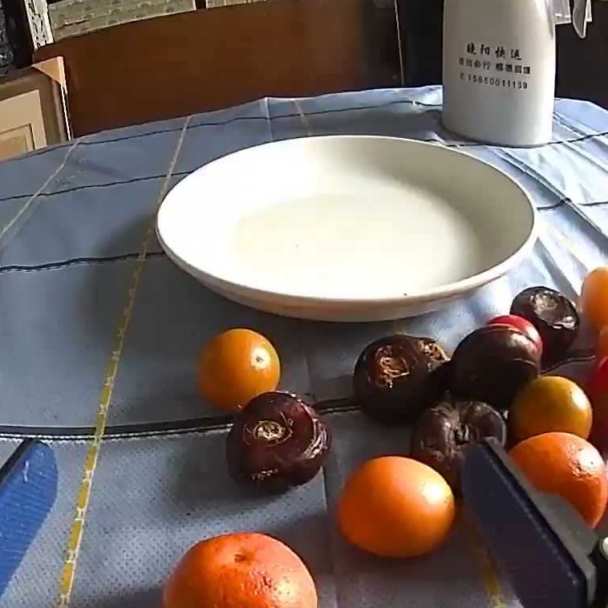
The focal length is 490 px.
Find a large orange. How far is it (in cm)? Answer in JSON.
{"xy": [240, 598], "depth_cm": 11.7}
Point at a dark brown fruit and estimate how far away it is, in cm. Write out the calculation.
Position in the image: (280, 443)
Edges: (231, 425), (324, 460)
Apparent size = √((324 - 231)² + (460 - 425)²) = 99 px
Physical size ≈ 4.0 cm
Depth = focal length × physical size / apparent size = 490 × 4.0 / 99 = 19.8 cm
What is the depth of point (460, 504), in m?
0.166
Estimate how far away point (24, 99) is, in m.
1.079
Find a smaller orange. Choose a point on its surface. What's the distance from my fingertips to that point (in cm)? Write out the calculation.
Where the fingertips would meet: at (256, 435), depth ≈ 13.1 cm
Smaller orange: at (240, 366), depth ≈ 21.0 cm
Forward = object depth - fingertip depth = 21.0 - 13.1 = 7.9 cm
Right of the fingertips ≈ -0.7 cm
Down from the fingertips ≈ -0.9 cm
Distance = √(forward² + right² + down²) = √(7.9² + (-0.7)² + (-0.9)²) = 8.0 cm
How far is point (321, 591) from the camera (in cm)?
15.1
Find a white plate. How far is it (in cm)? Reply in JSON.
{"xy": [325, 229], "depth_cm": 34.8}
